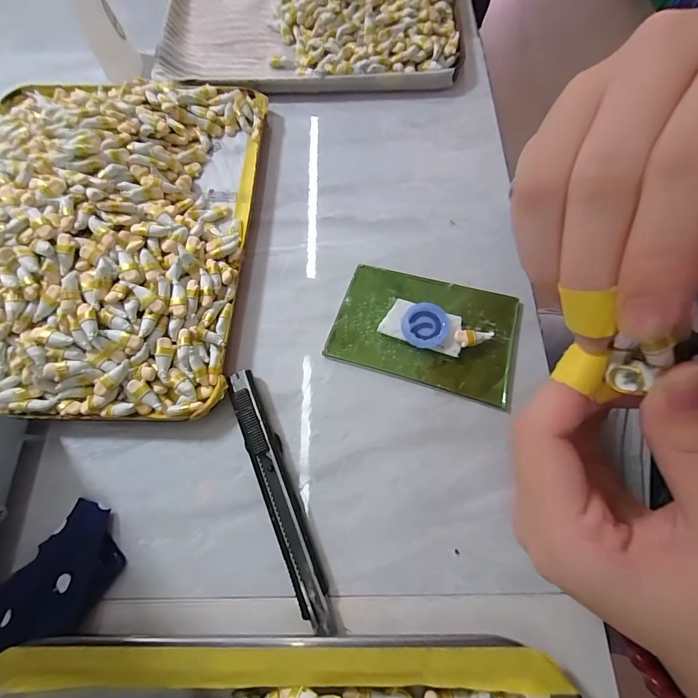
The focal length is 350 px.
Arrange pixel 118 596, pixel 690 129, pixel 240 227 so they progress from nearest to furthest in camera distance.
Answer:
pixel 690 129
pixel 118 596
pixel 240 227

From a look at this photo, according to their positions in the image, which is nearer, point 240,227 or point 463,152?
point 240,227

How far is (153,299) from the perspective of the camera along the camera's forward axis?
191 mm

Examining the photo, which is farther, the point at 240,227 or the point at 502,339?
the point at 240,227

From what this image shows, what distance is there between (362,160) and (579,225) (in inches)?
7.78

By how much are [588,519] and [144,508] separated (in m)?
0.20

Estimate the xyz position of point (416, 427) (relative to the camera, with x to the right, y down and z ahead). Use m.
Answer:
(0.038, 0.044, 0.194)

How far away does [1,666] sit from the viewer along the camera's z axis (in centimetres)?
14.5

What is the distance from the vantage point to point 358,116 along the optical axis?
270 mm

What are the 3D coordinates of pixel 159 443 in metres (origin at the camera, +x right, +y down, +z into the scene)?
(-0.105, 0.052, 0.193)

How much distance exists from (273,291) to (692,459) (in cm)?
20.2

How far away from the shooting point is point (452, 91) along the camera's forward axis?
0.892ft

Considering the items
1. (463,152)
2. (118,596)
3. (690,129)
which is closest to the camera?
(690,129)

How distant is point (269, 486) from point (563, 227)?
0.17 m

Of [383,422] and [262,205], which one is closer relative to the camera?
[383,422]

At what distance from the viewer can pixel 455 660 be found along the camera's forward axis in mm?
146

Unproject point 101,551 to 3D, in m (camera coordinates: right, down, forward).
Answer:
(-0.122, 0.100, 0.172)

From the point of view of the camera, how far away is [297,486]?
18.4 cm

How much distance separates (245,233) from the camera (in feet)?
0.76

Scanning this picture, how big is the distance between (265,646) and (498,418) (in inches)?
6.05

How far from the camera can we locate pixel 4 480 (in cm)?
17.8

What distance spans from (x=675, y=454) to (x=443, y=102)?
280 mm

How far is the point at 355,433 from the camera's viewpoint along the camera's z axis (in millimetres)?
194
